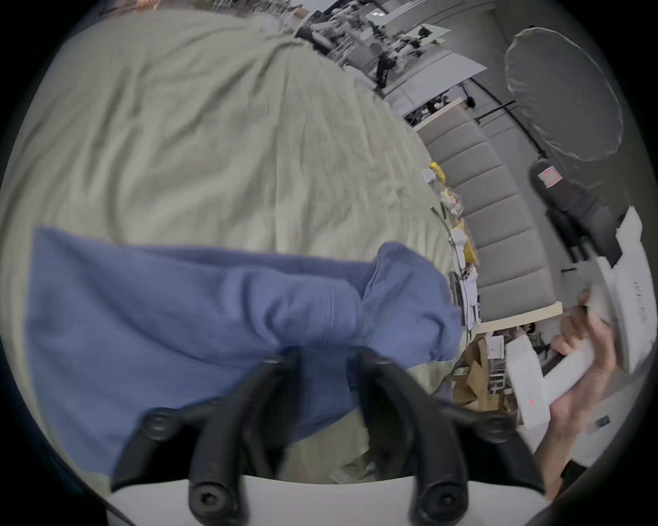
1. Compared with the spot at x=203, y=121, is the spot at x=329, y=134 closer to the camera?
No
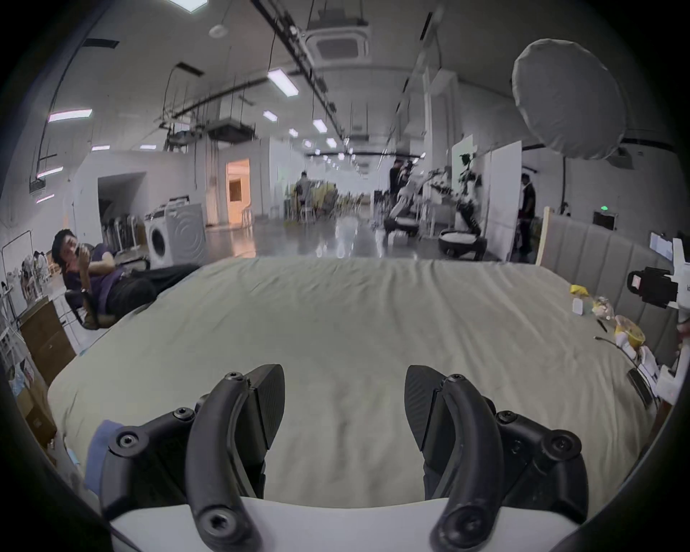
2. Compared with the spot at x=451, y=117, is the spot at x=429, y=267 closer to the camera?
Yes
